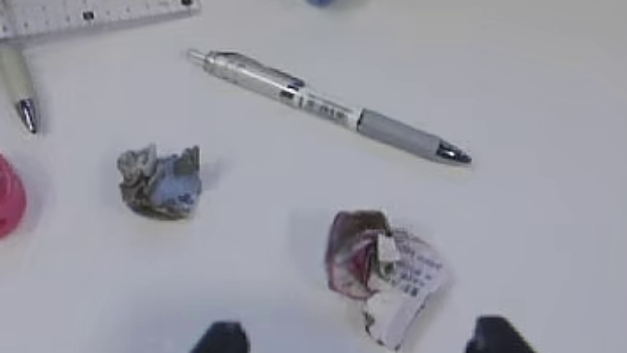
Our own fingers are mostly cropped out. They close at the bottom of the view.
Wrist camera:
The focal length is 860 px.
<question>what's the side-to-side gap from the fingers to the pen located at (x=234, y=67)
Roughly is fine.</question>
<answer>Left by 2 inches.</answer>
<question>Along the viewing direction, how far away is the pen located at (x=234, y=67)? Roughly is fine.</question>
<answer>17 inches.</answer>
